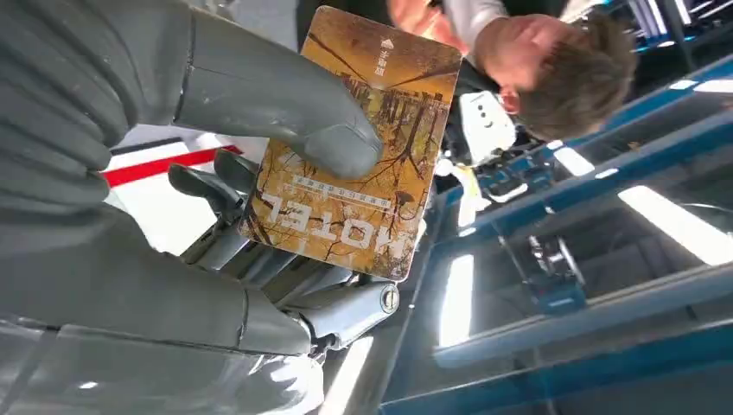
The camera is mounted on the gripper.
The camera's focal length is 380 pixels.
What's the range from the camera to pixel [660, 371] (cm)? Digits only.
185.4
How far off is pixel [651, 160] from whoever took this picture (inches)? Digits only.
132.2
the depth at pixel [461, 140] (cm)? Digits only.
192.7
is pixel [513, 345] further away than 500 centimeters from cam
No
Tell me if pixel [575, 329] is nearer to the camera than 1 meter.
No
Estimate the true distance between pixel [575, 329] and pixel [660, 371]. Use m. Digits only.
0.410
